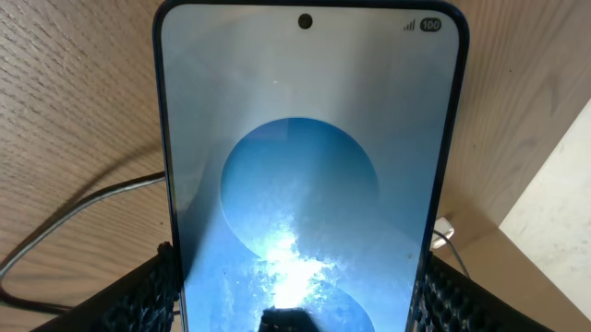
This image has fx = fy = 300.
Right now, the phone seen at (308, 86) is 58 mm from the gripper tips.
